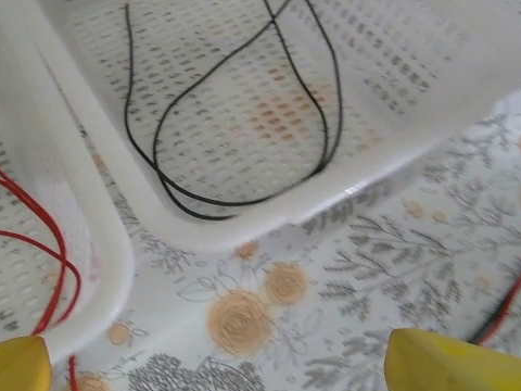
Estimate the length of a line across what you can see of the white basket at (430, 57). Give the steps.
Real size ≈ 25.0 cm
Edge pixels: (66, 93), (506, 93)
Apparent size = 506 - 66 = 440 px
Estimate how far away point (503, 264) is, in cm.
30.1
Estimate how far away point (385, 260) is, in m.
0.300
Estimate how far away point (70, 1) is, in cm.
39.8
